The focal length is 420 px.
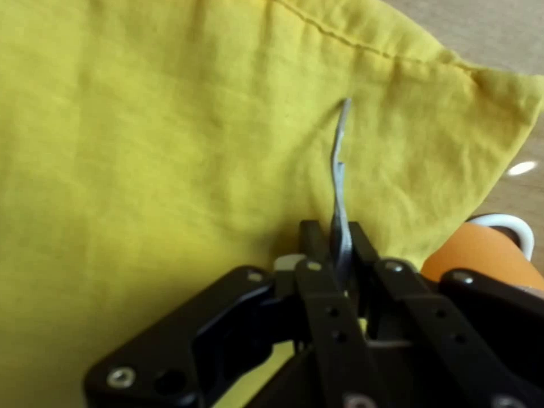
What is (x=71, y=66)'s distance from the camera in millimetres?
145

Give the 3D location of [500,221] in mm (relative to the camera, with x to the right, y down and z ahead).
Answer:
(128, 10, 241)

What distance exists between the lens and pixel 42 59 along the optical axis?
142 mm

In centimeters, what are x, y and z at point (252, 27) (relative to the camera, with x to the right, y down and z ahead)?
(-0.7, -6.6, 15.5)

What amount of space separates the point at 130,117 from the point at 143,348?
0.094m

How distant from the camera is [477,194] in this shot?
0.180m

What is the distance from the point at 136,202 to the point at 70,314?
4.7 cm

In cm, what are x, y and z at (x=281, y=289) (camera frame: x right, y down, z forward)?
(0.3, 2.5, 12.3)

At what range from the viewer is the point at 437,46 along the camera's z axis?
0.174 meters

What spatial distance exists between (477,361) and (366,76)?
12.2cm

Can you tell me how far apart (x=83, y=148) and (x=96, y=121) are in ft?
0.036

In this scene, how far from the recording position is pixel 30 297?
0.468 feet

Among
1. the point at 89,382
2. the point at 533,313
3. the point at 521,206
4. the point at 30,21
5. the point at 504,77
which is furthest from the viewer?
the point at 521,206

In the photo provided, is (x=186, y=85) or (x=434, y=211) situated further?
(x=434, y=211)

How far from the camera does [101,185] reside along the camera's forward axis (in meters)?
0.152

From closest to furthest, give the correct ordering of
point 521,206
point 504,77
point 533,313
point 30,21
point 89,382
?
point 89,382 → point 533,313 → point 30,21 → point 504,77 → point 521,206

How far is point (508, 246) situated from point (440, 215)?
0.077 m

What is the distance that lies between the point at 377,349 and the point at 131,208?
0.103 meters

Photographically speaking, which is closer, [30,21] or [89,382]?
[89,382]

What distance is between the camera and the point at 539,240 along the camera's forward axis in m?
0.259

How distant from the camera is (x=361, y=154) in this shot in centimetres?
17.4

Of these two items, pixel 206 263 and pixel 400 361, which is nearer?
pixel 400 361

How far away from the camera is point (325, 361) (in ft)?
0.261
